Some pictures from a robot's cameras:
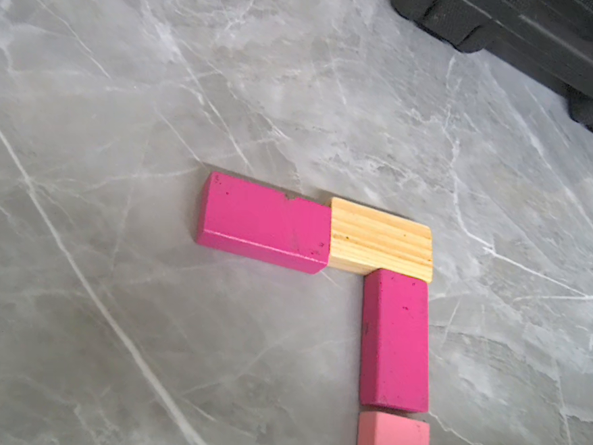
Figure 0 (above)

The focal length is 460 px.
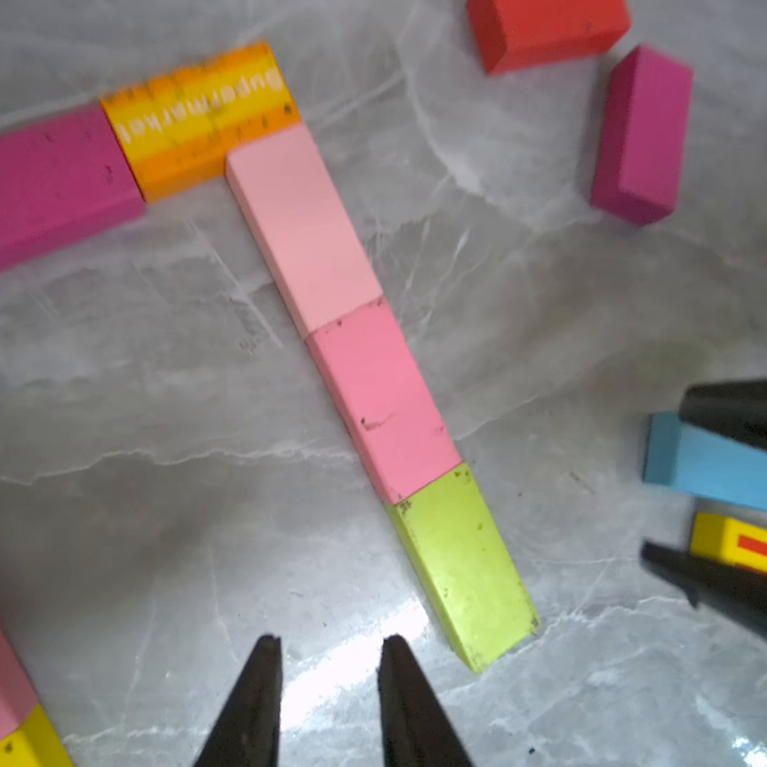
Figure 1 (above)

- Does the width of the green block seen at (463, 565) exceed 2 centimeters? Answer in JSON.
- {"value": true}
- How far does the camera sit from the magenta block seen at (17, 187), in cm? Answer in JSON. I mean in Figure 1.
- {"value_cm": 13.3}
